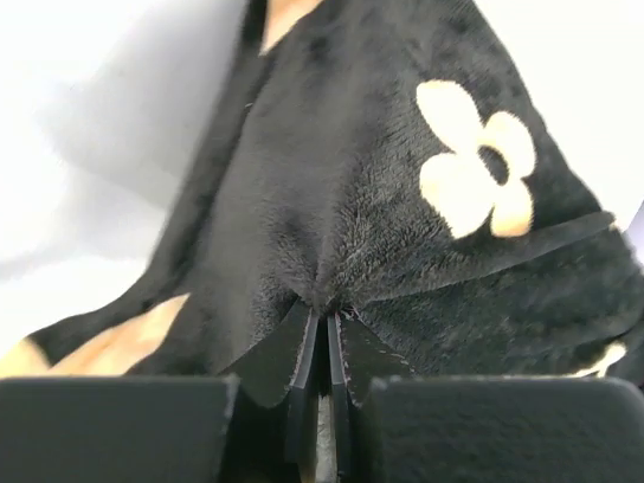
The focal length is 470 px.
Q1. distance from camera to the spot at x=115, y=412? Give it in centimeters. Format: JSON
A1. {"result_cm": 3.1}

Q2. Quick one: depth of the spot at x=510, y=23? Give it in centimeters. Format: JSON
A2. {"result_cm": 46.4}

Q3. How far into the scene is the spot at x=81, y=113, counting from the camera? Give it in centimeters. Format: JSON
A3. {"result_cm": 27.5}

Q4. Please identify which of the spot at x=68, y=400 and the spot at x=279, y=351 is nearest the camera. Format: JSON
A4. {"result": "spot at x=68, y=400"}

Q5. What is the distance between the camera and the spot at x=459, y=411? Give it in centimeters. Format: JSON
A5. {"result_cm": 3.0}

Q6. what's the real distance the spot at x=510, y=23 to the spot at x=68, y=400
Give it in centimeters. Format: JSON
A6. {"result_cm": 53.7}

